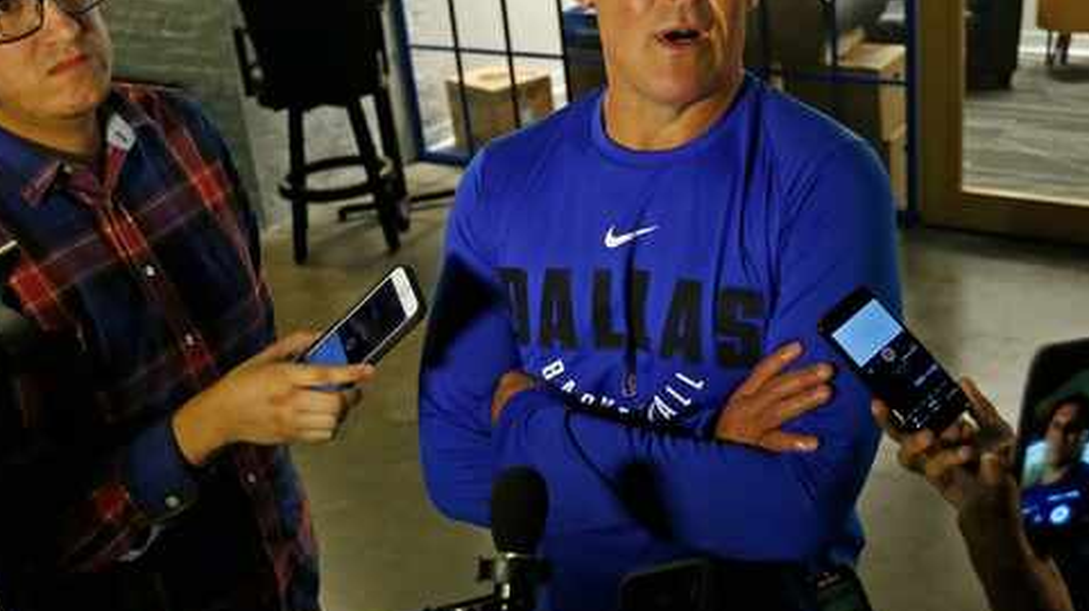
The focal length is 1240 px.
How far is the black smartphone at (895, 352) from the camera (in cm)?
125.8
